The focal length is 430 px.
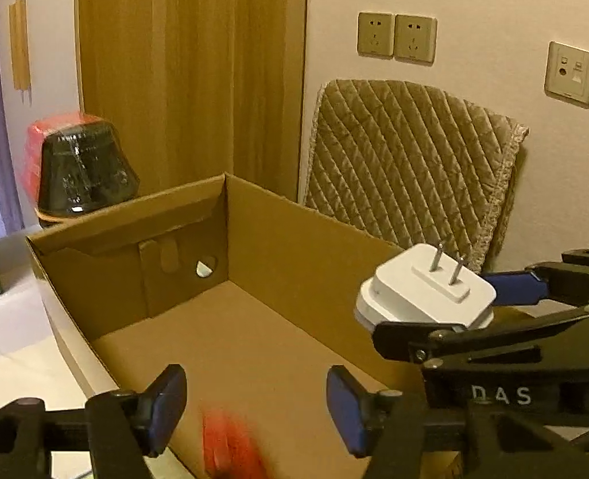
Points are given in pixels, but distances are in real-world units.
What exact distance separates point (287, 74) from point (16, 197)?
0.977 metres

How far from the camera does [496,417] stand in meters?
0.082

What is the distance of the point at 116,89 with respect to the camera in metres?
0.613

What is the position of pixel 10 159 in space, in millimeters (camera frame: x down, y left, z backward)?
(-274, 894, -1135)

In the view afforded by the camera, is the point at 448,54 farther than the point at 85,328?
Yes

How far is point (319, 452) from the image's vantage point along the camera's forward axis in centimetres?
29.4

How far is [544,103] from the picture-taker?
23.27 inches

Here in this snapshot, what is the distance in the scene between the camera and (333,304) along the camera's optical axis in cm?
37.5

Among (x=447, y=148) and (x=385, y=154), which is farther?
(x=385, y=154)

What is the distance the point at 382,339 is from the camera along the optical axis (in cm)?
19.0

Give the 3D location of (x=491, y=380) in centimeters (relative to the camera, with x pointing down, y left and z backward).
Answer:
(4.1, -5.9, -11.3)

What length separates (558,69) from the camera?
1.811ft

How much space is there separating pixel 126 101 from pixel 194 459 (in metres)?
0.564

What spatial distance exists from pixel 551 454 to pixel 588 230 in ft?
2.297

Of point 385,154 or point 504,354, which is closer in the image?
point 504,354

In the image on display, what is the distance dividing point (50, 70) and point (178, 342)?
1.951 feet

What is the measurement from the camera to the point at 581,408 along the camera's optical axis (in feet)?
0.308

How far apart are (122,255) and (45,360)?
5.12 inches

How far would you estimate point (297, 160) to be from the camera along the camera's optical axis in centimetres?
99.9

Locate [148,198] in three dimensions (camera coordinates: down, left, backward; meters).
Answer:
(-0.038, 0.131, -0.370)

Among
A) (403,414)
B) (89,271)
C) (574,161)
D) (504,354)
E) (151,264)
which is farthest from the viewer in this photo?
(574,161)

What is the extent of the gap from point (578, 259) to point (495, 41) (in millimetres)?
575

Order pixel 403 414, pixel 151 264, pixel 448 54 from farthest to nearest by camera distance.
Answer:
pixel 448 54 > pixel 151 264 > pixel 403 414
